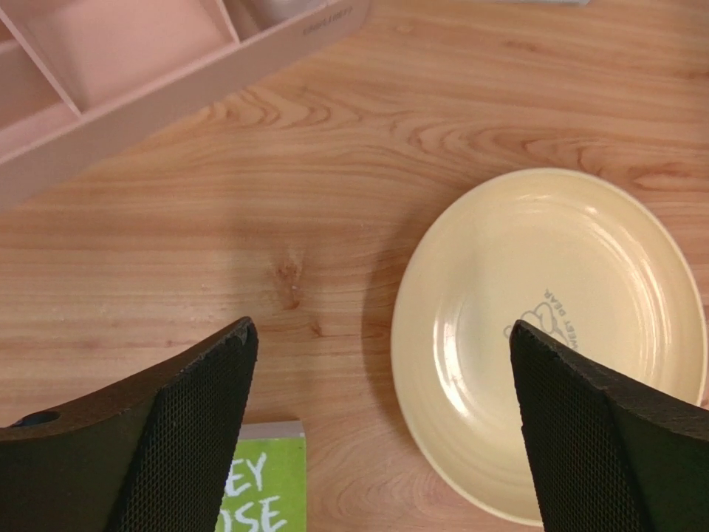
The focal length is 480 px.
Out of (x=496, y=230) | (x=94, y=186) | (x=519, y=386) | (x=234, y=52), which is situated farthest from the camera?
(x=496, y=230)

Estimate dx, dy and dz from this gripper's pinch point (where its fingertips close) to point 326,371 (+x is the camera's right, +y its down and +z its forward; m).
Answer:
(-0.024, 0.038, 0.118)

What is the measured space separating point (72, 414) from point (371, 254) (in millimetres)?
209

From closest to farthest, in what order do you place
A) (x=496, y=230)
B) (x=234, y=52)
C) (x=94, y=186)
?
(x=234, y=52) < (x=94, y=186) < (x=496, y=230)

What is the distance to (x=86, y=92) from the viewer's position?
9.33 inches

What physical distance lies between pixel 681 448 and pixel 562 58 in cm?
31.8

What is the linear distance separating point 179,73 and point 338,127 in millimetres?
91

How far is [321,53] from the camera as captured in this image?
0.939 feet

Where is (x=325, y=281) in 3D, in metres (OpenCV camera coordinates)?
(-0.016, 0.009, 0.272)

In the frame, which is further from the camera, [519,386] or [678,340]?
[678,340]

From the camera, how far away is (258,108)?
27.7 centimetres

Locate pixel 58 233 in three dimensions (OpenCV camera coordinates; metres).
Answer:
(-0.150, -0.017, 0.252)

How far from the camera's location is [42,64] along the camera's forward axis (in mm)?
205

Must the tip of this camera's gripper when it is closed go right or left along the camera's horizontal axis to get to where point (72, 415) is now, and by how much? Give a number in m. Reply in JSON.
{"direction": "left", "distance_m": 0.054}

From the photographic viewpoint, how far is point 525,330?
0.430ft

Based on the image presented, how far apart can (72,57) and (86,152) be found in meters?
0.045

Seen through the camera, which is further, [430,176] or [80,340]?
[430,176]

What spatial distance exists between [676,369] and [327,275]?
223mm

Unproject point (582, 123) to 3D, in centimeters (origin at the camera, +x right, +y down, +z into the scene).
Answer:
(15.3, -9.6, 31.2)

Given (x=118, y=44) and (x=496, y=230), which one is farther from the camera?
(x=496, y=230)

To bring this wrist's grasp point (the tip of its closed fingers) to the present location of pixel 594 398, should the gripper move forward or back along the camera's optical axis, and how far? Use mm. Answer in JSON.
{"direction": "back", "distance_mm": 64}

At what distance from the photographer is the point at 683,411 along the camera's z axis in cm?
7.7

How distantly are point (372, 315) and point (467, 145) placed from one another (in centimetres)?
12.2

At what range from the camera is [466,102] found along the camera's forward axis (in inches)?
11.77

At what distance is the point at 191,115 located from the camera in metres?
0.270

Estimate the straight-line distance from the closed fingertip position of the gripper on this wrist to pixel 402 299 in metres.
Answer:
0.108

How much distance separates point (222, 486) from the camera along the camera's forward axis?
0.121 meters
